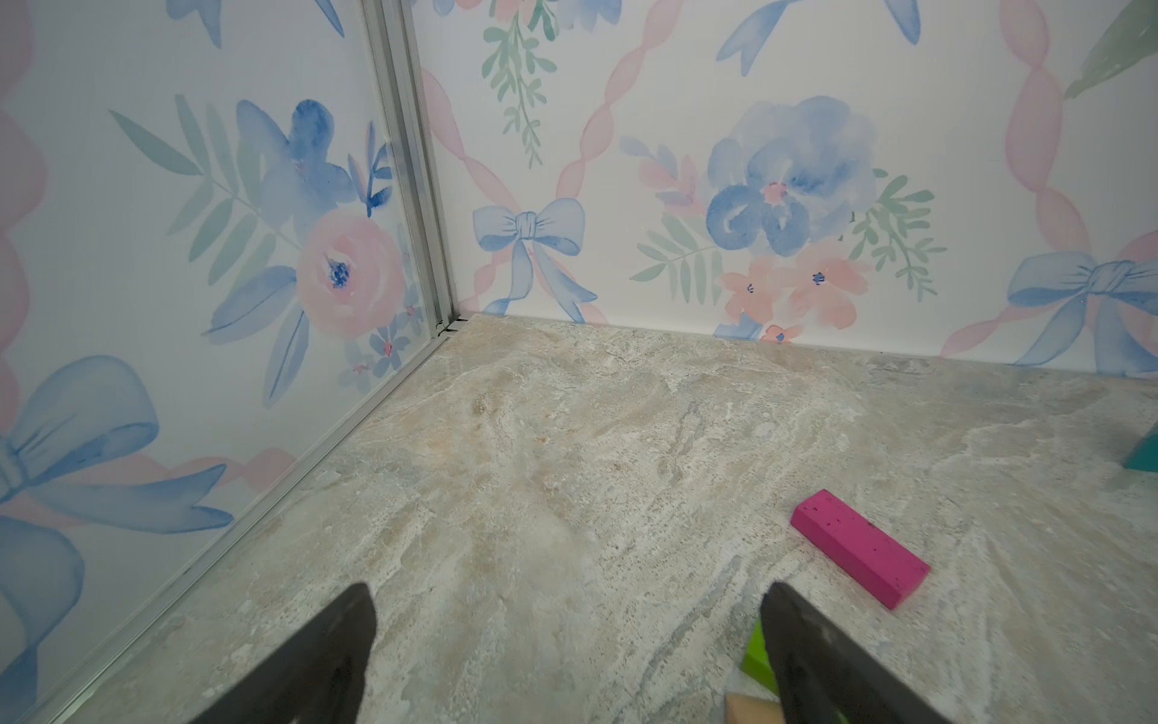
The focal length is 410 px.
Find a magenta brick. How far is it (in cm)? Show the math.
Position in the image: (859, 548)
Edges: (840, 568), (874, 526)
Size in pixels = √((874 − 840)² + (568 − 526)²) = 54 px
Actual size ≈ 3.1 cm
Depth = focal length × actual size ÷ size in pixels = 410 × 3.1 ÷ 54 = 23.5 cm
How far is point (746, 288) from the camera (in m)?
0.461
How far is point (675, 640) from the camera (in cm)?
20.2
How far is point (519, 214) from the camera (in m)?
0.481
